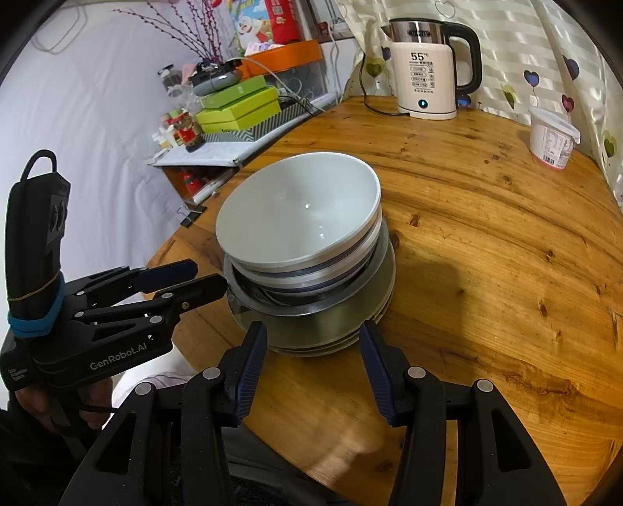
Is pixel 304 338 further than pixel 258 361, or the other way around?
pixel 304 338

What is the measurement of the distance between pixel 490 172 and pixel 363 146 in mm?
217

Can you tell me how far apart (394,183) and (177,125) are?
2.245ft

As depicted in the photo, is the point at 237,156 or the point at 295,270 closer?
the point at 295,270

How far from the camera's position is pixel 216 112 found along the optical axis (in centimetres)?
51.4

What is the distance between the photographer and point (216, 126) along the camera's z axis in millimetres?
580

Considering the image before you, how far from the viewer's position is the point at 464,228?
0.22 metres

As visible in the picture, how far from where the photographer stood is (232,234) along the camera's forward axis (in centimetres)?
15.7

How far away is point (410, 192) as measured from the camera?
0.892ft

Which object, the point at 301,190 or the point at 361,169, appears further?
the point at 301,190

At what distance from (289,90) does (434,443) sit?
2.577 feet

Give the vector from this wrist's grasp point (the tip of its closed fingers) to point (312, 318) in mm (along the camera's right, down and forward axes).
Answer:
(0, 1, 33)

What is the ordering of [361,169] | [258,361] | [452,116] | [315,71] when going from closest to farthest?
[258,361] < [361,169] < [452,116] < [315,71]

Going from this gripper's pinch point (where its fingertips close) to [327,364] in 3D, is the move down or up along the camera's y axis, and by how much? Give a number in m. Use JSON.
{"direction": "down", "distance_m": 0.043}

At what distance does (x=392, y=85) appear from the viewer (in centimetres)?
52.4

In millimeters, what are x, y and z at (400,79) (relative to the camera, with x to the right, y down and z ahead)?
(191, -393, 370)

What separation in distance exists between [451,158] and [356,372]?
33.4cm

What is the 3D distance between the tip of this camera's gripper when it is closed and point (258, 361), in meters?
0.04

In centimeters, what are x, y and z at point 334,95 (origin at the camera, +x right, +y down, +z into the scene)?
(7.9, -57.6, 66.6)

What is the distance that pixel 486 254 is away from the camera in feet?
0.64

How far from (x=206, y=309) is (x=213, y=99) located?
54.7 centimetres

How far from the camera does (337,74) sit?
0.63m

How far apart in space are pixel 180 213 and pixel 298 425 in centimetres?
122.5

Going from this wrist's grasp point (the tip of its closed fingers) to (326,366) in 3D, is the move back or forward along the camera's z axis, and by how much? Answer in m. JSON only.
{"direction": "forward", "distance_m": 0.049}

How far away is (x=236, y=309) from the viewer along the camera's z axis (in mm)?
191

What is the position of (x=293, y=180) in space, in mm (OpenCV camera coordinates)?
(-15, -70, 192)

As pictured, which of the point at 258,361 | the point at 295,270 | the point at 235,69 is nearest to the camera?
the point at 258,361
